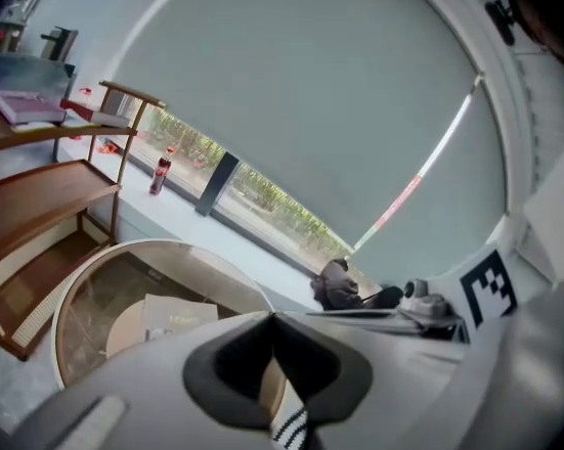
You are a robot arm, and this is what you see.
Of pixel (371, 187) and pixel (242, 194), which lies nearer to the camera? Looks like pixel (371, 187).
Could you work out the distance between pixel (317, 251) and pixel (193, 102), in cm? Around 111.7 centimetres.
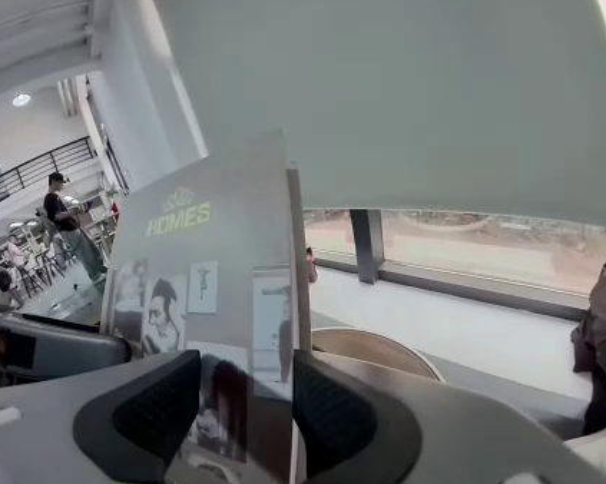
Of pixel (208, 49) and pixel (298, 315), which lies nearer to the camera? Looks like pixel (298, 315).
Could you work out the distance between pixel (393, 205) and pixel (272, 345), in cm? Around 70.4 centimetres.
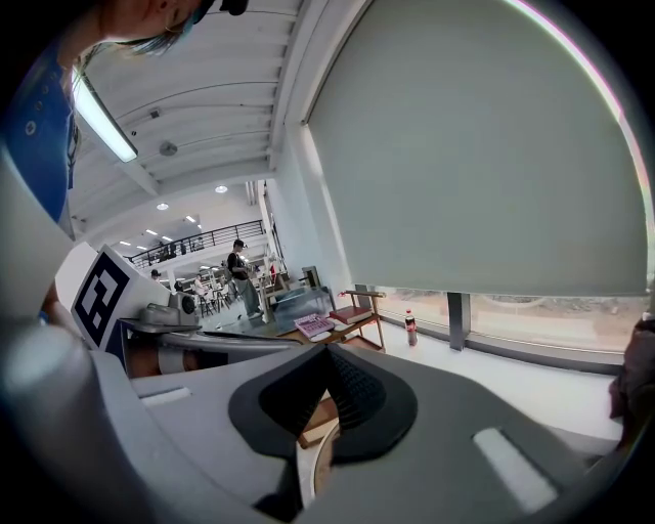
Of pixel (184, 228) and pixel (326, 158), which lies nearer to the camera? Looks like pixel (326, 158).
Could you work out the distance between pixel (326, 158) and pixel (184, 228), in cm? Around 546.0 centimetres.
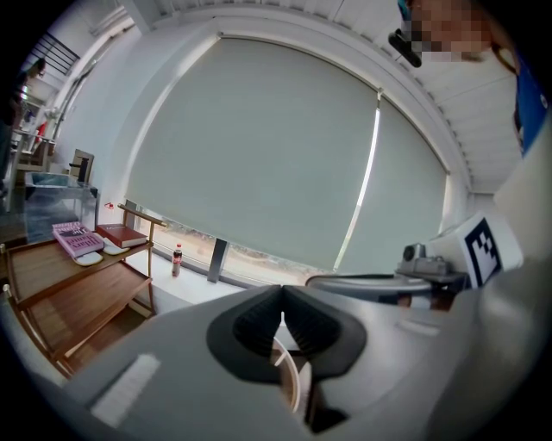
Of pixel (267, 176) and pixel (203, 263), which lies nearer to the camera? Looks like pixel (267, 176).
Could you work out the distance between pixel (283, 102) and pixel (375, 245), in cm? Around 131.8 centimetres.
